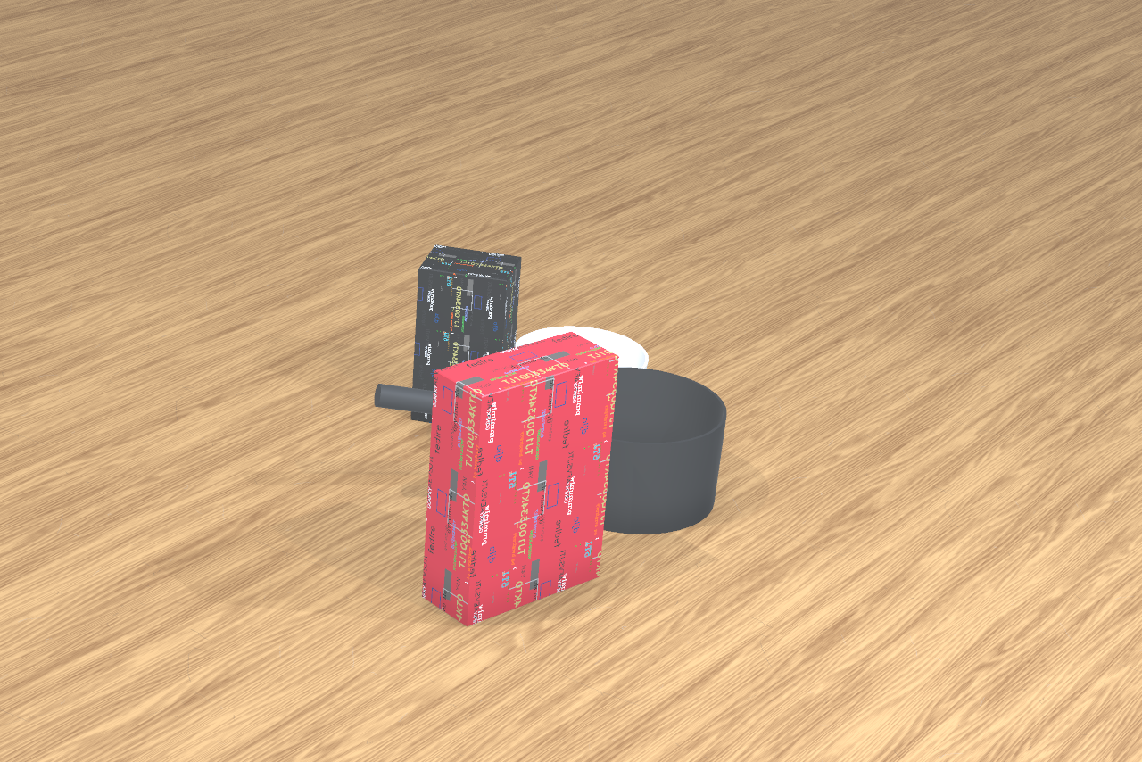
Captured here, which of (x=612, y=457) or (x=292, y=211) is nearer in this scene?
(x=612, y=457)

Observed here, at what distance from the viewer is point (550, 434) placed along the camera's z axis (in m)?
2.078

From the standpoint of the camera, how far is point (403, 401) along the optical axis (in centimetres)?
223.3

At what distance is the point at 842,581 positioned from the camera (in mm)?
2218

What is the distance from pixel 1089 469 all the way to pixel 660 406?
0.450 m

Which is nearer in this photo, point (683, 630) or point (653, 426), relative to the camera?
point (683, 630)

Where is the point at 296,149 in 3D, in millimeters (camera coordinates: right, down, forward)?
(-357, -301, 3166)

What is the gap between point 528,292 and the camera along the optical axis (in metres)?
2.786

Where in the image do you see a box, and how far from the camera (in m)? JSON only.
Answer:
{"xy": [517, 476], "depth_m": 2.068}

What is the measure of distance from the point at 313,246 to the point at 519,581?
855mm

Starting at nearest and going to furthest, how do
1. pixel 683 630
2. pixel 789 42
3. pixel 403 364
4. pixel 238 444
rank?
pixel 683 630 → pixel 238 444 → pixel 403 364 → pixel 789 42

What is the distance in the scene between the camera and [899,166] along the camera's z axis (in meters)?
3.283

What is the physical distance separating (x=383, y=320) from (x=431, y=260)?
0.933ft

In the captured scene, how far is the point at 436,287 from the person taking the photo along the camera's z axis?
7.852 ft

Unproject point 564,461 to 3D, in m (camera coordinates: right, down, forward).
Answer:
(-0.006, 0.070, 2.102)

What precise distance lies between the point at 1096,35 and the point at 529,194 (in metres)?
1.297

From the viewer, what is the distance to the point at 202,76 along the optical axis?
3.413 m

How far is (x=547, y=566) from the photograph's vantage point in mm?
2137
